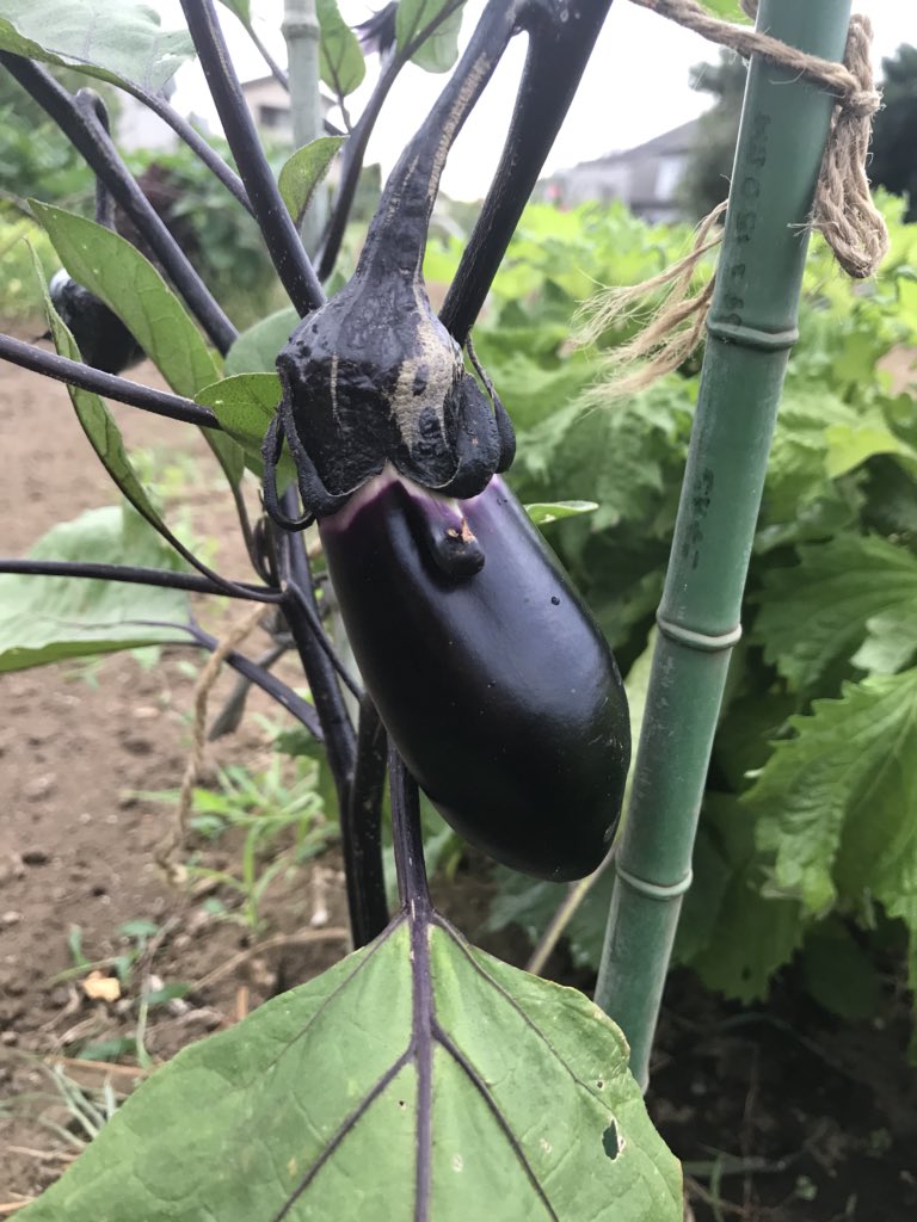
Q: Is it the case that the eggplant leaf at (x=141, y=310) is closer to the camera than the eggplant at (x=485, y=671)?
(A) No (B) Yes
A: (A)
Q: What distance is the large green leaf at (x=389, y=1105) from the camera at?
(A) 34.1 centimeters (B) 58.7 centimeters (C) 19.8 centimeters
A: (A)
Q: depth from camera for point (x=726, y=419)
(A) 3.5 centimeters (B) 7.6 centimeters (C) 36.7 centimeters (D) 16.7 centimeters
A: (C)
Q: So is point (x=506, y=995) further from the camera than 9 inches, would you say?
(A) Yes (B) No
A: (A)
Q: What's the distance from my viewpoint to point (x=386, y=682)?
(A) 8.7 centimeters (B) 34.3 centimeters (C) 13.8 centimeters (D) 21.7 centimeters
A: (B)
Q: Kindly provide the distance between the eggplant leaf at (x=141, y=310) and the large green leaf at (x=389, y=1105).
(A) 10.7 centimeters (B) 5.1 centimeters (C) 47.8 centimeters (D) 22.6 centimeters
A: (D)
